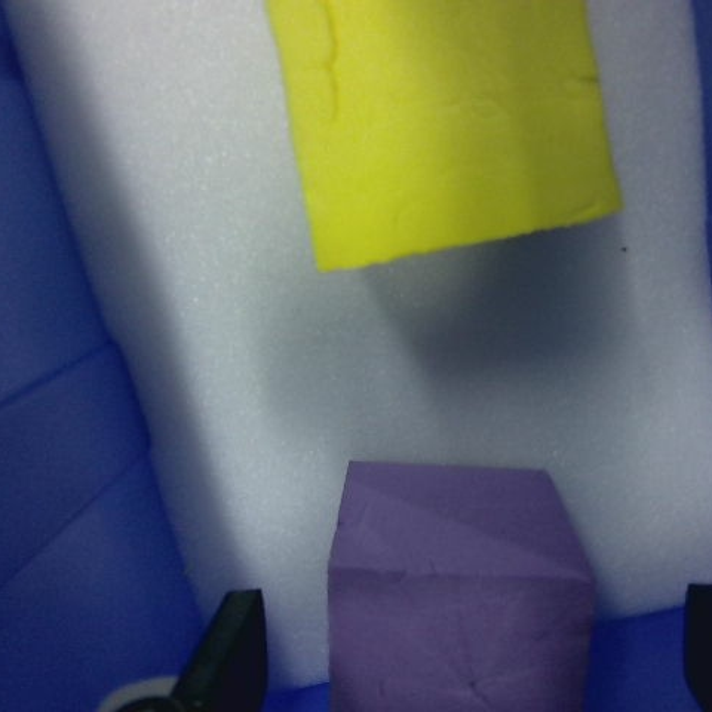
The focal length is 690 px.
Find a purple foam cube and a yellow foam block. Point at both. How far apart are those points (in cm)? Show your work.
Purple foam cube: at (460, 585), depth ≈ 15.2 cm
Yellow foam block: at (448, 126), depth ≈ 12.2 cm
Gap in the image plane ≈ 9.2 cm
Depth gap = 15.2 − 12.2 = 3.0 cm
Straight-line distance = √(gap in the image plane² + depth gap²) = √(9.2² + 3.0²) = 9.7 cm
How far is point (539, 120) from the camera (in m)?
0.12
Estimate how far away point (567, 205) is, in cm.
12.5
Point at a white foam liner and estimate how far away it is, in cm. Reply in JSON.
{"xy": [189, 297], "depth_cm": 19.1}
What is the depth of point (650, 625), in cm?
21.7
